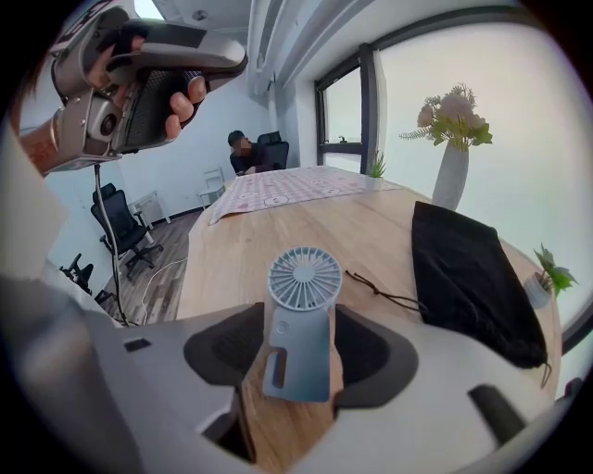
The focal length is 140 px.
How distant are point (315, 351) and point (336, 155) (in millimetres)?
1803

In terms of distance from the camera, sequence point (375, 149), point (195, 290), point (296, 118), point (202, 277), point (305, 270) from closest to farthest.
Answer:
1. point (305, 270)
2. point (195, 290)
3. point (202, 277)
4. point (375, 149)
5. point (296, 118)

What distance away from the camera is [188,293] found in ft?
0.526

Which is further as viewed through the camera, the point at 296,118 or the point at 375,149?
the point at 296,118

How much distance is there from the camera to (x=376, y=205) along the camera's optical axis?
0.349m

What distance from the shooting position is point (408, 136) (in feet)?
0.887

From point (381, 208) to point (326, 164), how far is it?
5.681ft

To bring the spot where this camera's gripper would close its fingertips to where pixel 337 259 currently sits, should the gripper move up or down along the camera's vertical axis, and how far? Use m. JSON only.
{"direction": "up", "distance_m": 0.021}

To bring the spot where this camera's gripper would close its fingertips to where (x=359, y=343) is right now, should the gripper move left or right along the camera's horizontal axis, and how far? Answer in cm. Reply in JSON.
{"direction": "right", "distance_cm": 3.8}

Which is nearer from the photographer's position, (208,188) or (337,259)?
(337,259)

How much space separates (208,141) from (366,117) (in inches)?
101.55

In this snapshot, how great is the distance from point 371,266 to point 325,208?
0.675 ft

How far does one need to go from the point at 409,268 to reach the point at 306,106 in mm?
2079

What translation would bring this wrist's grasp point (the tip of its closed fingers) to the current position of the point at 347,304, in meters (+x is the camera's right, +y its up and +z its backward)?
(0.060, -0.019, -0.033)

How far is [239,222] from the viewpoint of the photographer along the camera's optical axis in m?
0.325

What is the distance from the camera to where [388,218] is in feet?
0.944

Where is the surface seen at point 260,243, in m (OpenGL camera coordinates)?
(-0.068, -0.011, -0.246)

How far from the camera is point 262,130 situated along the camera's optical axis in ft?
7.159

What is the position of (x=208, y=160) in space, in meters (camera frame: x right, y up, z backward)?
(-1.683, 1.442, -2.175)

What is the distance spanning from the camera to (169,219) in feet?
7.507

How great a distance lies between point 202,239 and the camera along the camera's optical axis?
27.7 cm

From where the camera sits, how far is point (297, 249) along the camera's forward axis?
0.454ft

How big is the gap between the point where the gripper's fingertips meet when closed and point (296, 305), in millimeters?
5

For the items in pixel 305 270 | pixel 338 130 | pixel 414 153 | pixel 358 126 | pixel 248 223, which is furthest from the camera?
pixel 338 130

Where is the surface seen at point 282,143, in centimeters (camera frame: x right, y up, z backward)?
(-22.3, 125.7, -165.4)

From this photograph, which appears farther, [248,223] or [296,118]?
[296,118]

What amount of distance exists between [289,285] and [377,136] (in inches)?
51.08
